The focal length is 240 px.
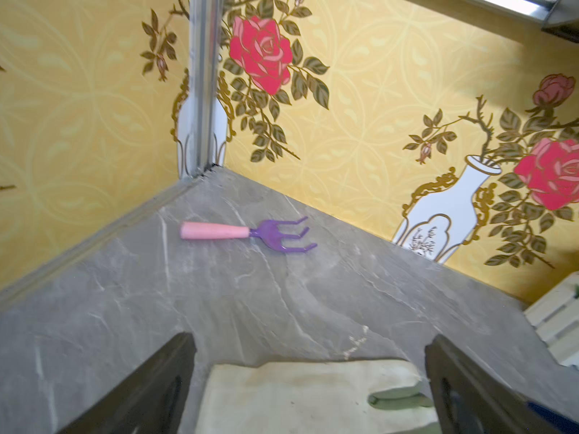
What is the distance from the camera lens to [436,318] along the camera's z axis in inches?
15.16

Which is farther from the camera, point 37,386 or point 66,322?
point 66,322

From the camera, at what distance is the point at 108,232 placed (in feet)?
1.262

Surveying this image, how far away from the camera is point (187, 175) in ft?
1.890

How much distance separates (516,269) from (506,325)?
13.7cm

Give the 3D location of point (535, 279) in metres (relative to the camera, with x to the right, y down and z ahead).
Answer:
(0.514, 0.122, 0.474)

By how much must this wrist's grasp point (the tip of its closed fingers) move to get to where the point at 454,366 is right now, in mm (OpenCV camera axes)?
(46, -3, -22)

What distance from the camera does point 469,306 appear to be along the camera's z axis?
1.384ft

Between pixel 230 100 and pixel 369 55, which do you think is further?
pixel 230 100

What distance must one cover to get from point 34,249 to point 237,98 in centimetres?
38.3

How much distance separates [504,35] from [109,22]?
540mm

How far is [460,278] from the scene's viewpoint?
47.6 centimetres

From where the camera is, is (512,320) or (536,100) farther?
(512,320)

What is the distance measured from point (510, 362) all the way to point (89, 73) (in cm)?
69.4

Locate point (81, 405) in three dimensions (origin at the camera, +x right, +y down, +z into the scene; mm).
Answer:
(-178, 152, 225)

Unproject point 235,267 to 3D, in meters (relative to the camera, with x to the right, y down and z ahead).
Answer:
(-0.079, 0.070, 0.370)

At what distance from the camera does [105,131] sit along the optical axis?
358 mm

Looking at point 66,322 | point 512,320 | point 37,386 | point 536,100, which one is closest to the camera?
point 37,386

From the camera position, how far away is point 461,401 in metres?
0.074

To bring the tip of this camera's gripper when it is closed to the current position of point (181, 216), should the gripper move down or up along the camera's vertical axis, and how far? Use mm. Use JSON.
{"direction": "up", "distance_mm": 49}

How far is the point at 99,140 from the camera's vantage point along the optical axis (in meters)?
0.357

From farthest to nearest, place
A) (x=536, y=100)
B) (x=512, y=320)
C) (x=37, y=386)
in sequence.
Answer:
(x=512, y=320), (x=536, y=100), (x=37, y=386)

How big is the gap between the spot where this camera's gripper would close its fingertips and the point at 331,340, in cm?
24.8

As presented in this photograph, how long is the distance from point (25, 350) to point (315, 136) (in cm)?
46.8

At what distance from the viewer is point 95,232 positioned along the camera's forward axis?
0.405m

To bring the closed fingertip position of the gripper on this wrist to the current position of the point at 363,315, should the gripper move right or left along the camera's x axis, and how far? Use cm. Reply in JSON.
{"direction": "right", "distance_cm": 10.3}

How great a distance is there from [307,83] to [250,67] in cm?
11.6
